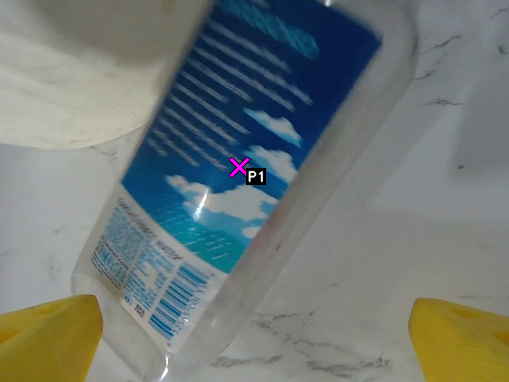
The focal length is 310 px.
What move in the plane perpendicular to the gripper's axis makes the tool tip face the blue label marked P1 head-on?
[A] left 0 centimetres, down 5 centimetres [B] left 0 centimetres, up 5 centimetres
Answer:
B
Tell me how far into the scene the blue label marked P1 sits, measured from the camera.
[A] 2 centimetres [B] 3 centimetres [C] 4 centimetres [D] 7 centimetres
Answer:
D
